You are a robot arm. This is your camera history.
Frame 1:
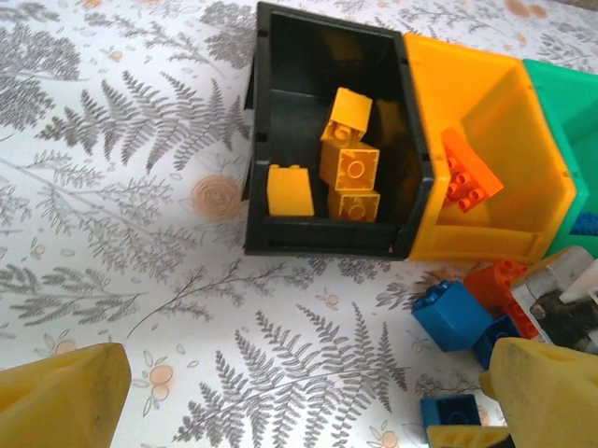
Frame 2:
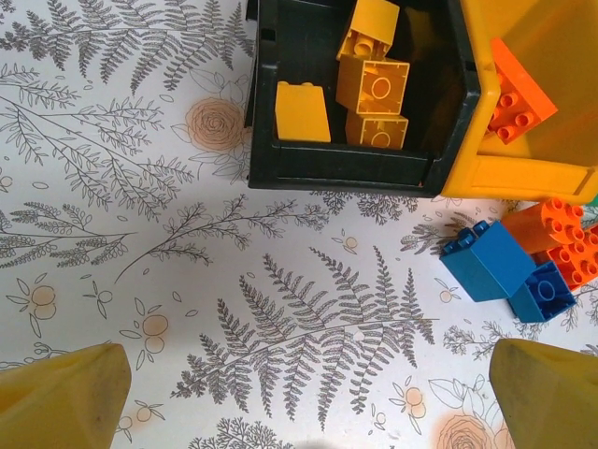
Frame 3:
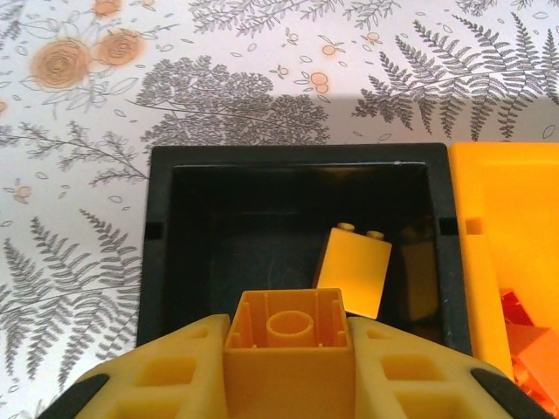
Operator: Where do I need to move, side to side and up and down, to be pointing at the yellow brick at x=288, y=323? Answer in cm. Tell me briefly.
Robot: It needs 0.0 centimeters left and 0.5 centimeters up.
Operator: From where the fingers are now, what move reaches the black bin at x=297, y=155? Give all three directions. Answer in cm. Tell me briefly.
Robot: I'd say 0.4 centimeters right, 3.2 centimeters up and 6.2 centimeters forward.
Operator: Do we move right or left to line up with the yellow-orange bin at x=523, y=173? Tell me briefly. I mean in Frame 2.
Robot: That's right.
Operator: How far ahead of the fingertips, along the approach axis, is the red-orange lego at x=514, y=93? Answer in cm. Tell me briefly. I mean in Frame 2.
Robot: 17.7 centimeters from the fingertips.
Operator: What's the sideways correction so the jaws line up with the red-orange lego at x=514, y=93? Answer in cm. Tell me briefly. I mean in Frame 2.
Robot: Around 13.4 centimeters right.
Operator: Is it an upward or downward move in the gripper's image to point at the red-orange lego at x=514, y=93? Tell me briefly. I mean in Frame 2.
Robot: I'd say up.
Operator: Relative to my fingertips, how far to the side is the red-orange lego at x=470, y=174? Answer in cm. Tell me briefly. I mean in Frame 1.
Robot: Should be 12.7 centimeters right.
